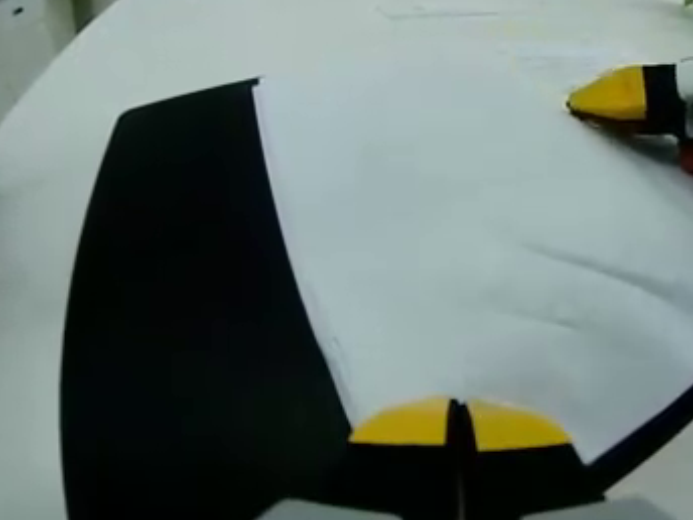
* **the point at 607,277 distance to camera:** 5.7 inches
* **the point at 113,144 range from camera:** 10.1 inches
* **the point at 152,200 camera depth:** 8.2 inches
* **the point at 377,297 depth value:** 6.2 inches
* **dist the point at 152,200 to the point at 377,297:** 5.3 inches
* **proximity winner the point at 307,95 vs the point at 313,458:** the point at 313,458
